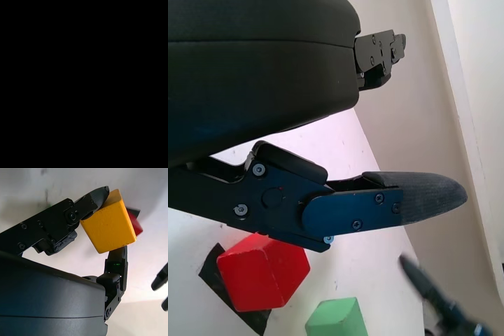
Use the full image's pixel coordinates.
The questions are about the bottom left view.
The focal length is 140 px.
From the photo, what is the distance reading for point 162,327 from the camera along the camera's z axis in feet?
2.398

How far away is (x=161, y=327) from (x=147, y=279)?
1.289 feet

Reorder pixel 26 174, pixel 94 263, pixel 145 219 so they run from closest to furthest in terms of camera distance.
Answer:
1. pixel 26 174
2. pixel 145 219
3. pixel 94 263

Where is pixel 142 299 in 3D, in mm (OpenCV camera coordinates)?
(345, 280, 778)

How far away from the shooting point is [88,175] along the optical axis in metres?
0.218

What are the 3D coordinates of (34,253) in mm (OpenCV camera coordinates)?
(-116, 5, 336)

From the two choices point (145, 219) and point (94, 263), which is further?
point (94, 263)

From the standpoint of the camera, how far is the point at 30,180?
213 millimetres

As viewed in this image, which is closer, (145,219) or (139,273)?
(145,219)

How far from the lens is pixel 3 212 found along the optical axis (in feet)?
0.807

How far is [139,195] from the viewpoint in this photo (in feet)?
0.825

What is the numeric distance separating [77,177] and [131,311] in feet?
2.534

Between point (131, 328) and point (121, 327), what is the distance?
5.2 cm

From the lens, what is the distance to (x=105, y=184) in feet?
0.756

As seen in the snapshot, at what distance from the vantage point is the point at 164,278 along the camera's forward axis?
30.0 cm

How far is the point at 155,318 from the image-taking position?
0.762 metres

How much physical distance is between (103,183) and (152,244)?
0.237 m
